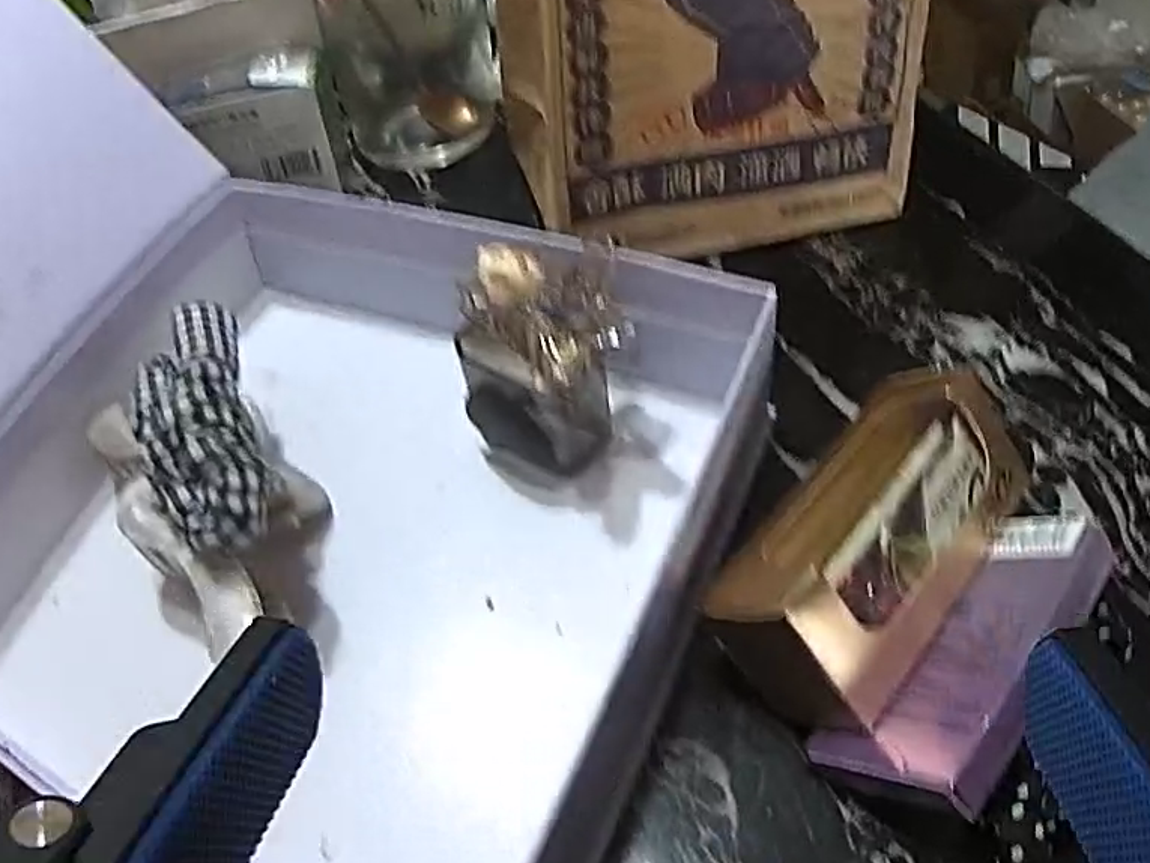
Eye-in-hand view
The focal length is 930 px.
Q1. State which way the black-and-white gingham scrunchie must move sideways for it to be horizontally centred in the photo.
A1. Right.

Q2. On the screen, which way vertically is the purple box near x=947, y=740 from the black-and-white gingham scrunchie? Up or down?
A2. Down.

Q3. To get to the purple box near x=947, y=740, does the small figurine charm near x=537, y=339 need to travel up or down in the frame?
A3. Down.

